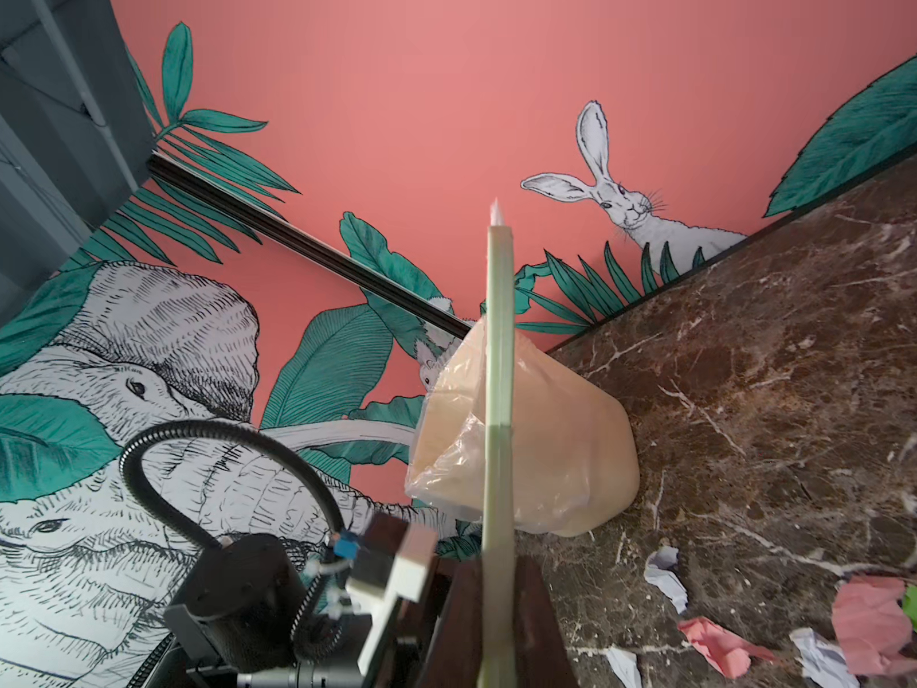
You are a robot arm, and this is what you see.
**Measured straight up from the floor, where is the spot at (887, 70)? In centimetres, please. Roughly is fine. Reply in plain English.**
It's 6 centimetres up.

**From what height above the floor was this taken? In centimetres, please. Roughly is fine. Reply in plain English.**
It's 39 centimetres up.

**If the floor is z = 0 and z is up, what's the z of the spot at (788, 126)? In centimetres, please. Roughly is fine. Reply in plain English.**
It's 8 centimetres up.

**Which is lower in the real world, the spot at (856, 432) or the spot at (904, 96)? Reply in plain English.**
It's the spot at (856, 432).

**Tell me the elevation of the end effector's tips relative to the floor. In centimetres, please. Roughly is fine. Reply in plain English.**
The drop is 34 centimetres.

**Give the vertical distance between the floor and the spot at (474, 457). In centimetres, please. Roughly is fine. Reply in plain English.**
Its height is 24 centimetres.

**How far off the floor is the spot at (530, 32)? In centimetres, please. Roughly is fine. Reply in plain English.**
It's 37 centimetres up.

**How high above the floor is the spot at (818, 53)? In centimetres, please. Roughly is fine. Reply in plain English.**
Its height is 12 centimetres.

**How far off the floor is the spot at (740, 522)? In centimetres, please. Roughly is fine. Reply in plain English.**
It's 0 centimetres up.

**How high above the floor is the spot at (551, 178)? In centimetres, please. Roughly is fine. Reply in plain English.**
It's 25 centimetres up.

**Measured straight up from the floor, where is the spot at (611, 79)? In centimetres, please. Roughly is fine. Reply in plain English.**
Its height is 27 centimetres.

